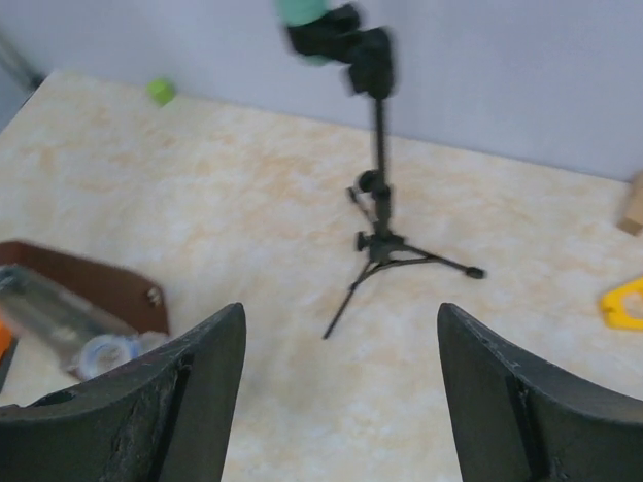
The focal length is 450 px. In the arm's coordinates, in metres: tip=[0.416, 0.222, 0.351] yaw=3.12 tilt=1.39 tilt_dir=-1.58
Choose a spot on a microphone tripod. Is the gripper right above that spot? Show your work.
Microphone tripod: at (330, 38)
Spot straight below the gripper: (367, 438)
Offset right in the image ≈ -0.011 m
Offset up in the image ≈ 0.172 m
Image right, in the arm's axes = (cos(yaw), sin(yaw)) = (cos(3.12), sin(3.12)) = (-1.000, 0.022)
Image up, in the arm's axes = (-sin(yaw), cos(yaw)) = (-0.022, -1.000)
Move = offset right × image right + offset up × image up = -0.011 × (-1.000, 0.022) + 0.172 × (-0.022, -1.000) = (0.007, -0.172) m
Goal = tip + move = (0.416, 0.222) + (0.007, -0.172) = (0.423, 0.050) m
Length of the move = √(0.007² + (-0.172)²) = 0.172 m
Lined up (within 0.02 m)? 0.172 ≥ 0.02, so no
